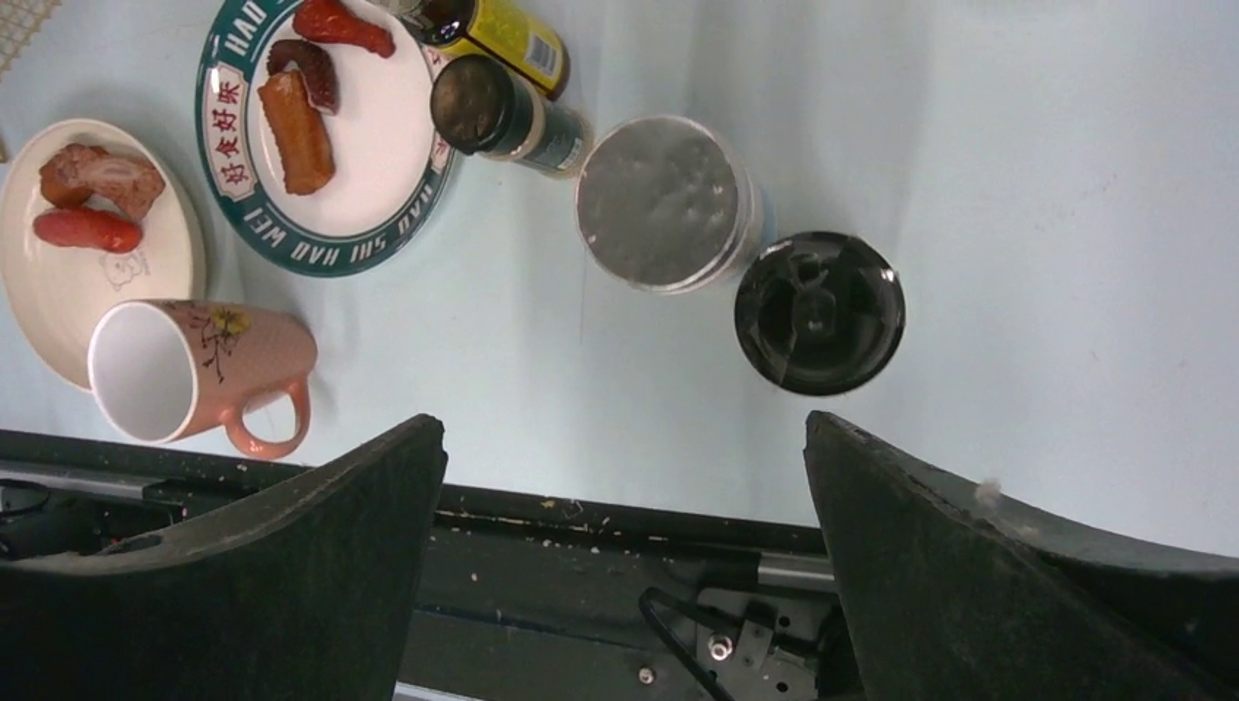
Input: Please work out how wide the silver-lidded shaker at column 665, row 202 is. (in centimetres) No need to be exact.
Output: 6 centimetres
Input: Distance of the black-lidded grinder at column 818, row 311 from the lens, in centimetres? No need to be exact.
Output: 22 centimetres
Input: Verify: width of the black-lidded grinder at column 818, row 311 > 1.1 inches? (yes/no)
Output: yes
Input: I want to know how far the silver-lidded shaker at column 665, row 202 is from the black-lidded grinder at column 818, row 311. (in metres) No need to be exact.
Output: 0.07 metres
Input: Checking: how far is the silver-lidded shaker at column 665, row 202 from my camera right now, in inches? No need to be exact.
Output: 8 inches
